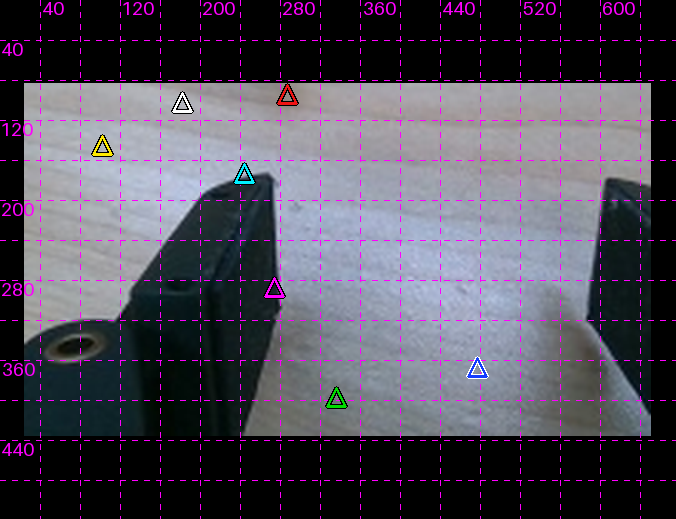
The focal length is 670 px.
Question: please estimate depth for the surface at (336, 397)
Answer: Maybe 109 millimetres.

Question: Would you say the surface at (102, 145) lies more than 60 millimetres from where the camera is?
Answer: yes

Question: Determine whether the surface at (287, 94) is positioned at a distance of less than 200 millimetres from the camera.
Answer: yes

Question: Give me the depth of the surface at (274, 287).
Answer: 111 millimetres from the camera.

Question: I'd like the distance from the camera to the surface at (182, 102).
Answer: 134 millimetres.

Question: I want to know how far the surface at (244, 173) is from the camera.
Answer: Depth: 127 millimetres.

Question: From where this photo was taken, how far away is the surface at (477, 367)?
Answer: 110 millimetres or so.

